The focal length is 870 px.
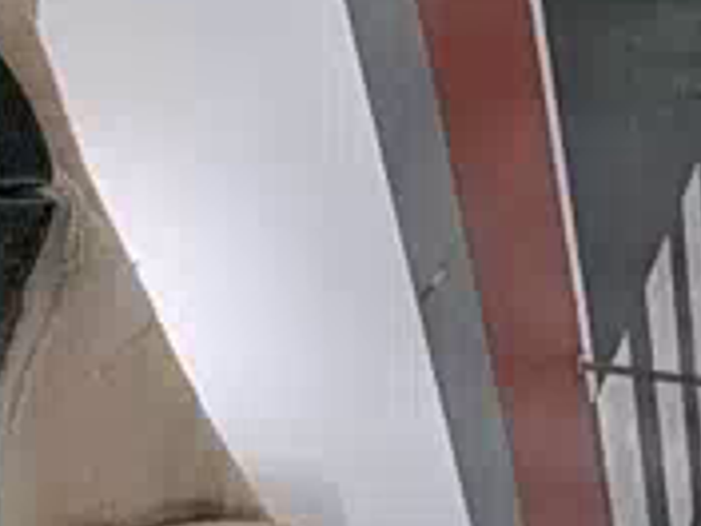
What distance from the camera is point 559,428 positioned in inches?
140.97

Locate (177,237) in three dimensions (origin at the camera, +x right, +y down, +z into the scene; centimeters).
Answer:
(-10.3, -1.6, 50.9)

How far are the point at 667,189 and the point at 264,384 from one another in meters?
4.814

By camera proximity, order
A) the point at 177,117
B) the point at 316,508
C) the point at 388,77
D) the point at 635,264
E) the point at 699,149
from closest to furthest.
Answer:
the point at 177,117 < the point at 316,508 < the point at 388,77 < the point at 635,264 < the point at 699,149

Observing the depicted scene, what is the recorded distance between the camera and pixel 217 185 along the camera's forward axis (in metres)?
0.534

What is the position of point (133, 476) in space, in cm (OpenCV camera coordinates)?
(-11.4, 11.1, 46.1)

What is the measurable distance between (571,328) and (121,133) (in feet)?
11.037

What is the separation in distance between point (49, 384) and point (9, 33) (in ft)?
0.549

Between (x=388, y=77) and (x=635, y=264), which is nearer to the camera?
(x=388, y=77)

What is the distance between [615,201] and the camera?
13.540 ft

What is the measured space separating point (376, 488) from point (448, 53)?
198.4 centimetres

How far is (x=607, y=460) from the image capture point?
420.2cm

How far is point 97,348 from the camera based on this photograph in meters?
0.434

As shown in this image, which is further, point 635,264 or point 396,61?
point 635,264

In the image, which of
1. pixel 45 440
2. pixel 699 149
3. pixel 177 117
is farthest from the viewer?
pixel 699 149

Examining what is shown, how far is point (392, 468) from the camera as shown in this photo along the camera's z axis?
742 millimetres

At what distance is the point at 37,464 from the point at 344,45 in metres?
0.358

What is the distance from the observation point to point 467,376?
278.7 cm

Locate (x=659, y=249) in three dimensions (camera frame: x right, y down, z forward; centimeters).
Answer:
(172.5, -8.5, 486.3)

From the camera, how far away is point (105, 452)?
44.9 centimetres

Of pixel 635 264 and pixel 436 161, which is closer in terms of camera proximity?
pixel 436 161

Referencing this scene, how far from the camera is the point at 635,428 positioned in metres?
4.589

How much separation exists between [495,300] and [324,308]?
2.358 meters
